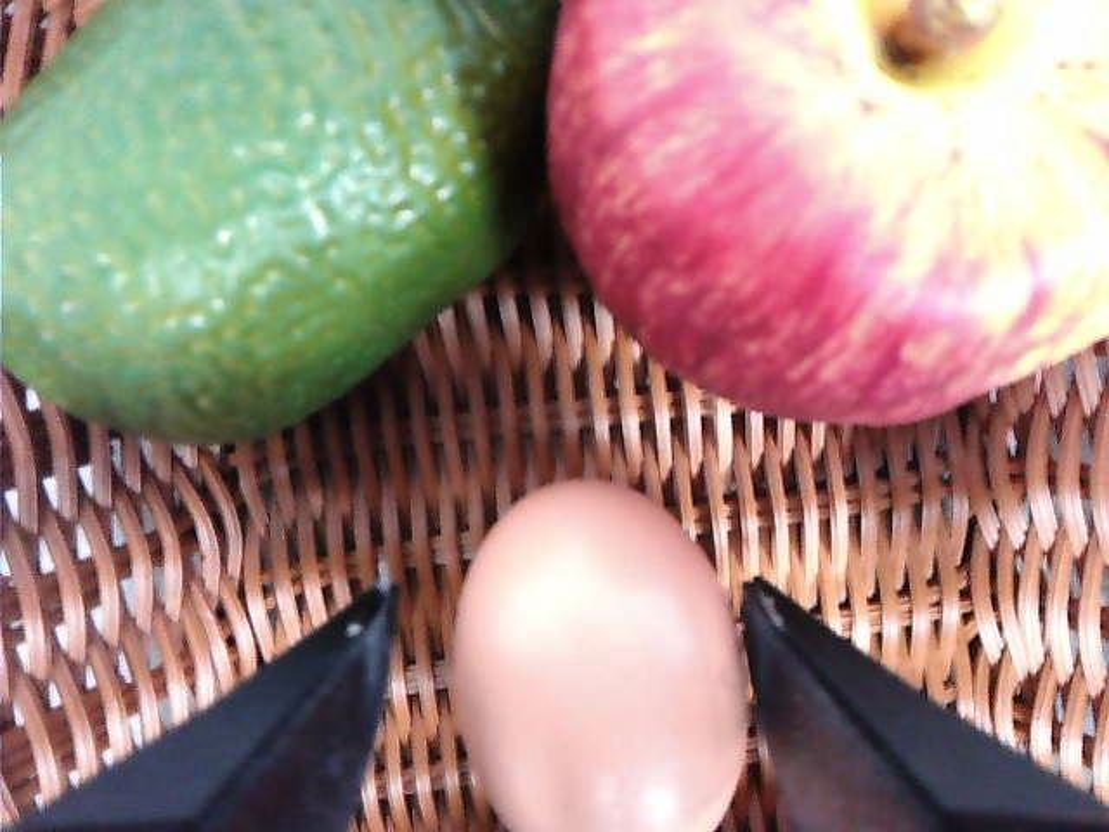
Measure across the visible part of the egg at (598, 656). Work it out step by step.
Real span ≈ 4.2 cm
Opposite edges: (451, 656), (740, 656)
Apparent span = 740 − 451 = 289 px
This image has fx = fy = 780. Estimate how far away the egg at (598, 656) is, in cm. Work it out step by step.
Depth = focal length × real span ÷ apparent span = 780 × 4.2 ÷ 289 = 11.3 cm
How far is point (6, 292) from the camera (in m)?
0.086
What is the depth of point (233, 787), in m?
0.074
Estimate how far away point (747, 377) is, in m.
0.078
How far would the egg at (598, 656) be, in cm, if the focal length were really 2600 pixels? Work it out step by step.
Depth = focal length × real span ÷ apparent span = 2600 × 4.2 ÷ 289 = 37.8 cm
